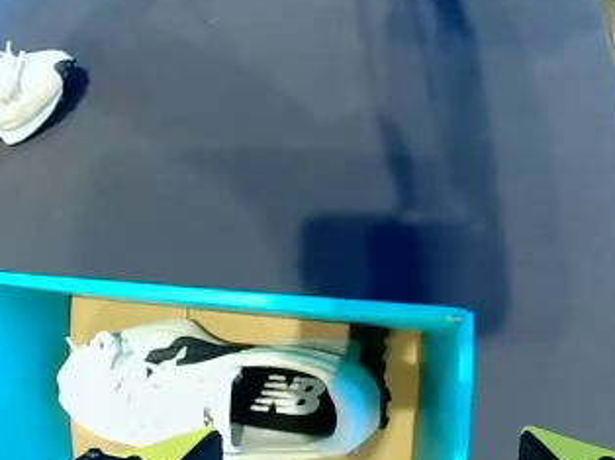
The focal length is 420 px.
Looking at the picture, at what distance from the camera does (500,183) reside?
1.187 feet

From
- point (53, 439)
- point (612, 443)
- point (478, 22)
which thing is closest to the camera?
point (612, 443)

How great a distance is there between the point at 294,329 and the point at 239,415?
0.292ft

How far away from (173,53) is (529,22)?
421 mm

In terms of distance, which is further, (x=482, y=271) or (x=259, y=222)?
(x=259, y=222)

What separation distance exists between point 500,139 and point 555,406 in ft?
0.871

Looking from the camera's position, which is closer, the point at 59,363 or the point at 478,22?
the point at 59,363

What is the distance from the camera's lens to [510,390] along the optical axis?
31.8cm

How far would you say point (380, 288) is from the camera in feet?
1.162

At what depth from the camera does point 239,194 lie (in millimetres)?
391

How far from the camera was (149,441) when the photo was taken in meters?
0.266

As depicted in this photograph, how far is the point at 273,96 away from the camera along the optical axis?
0.411 metres

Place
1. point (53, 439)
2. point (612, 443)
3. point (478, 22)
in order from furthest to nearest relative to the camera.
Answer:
point (478, 22), point (53, 439), point (612, 443)

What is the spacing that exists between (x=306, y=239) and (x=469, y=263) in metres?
0.148

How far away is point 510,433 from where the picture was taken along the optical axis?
1.014 feet

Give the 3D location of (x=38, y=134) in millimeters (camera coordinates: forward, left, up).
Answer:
(453, 359, 134)

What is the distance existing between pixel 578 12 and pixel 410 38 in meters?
0.244

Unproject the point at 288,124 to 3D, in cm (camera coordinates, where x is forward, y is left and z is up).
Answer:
(40.1, 2.0, 10.4)

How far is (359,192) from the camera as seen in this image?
376 millimetres

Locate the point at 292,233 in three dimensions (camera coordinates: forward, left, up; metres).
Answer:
(0.375, 0.013, -0.003)

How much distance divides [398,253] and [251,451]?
207mm

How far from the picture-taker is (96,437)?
352 mm

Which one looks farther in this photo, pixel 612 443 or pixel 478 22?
pixel 478 22
